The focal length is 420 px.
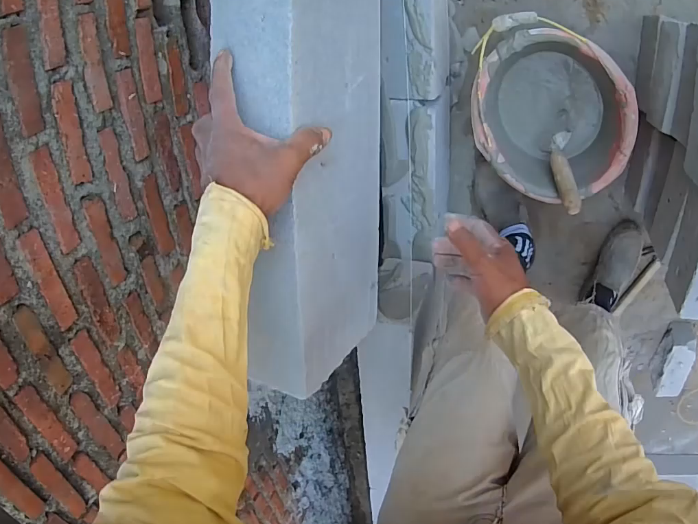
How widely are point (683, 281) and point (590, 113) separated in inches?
14.21

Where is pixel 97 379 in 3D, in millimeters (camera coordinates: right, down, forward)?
(-430, 199, 607)

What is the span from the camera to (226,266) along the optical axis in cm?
31.1

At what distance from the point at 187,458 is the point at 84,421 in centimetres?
48.8

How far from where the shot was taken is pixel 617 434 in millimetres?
297

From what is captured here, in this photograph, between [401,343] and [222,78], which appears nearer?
[222,78]

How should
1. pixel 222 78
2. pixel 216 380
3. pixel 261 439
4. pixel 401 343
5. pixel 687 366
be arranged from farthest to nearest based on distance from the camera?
pixel 261 439 → pixel 687 366 → pixel 401 343 → pixel 222 78 → pixel 216 380

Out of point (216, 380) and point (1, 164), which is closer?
point (216, 380)

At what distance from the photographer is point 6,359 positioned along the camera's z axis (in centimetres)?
43.6

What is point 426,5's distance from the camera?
0.566 meters

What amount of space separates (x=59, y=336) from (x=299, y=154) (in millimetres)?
496

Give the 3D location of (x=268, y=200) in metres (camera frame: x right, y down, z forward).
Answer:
(-0.065, -0.050, 0.336)

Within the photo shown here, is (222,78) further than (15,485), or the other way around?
(15,485)

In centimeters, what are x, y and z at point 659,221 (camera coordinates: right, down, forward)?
(53.4, -7.1, 58.0)

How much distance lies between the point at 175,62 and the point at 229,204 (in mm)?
572

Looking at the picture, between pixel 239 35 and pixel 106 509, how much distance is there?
0.409 metres

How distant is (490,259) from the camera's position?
40.6 centimetres

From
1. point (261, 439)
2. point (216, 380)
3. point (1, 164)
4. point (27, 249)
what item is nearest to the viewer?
point (216, 380)

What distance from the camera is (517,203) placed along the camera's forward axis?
0.835 meters

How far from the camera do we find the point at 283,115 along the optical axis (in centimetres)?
35.3

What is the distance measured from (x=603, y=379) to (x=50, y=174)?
85.7 centimetres

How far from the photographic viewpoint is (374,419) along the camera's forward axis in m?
0.813

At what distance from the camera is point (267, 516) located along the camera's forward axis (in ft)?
4.134
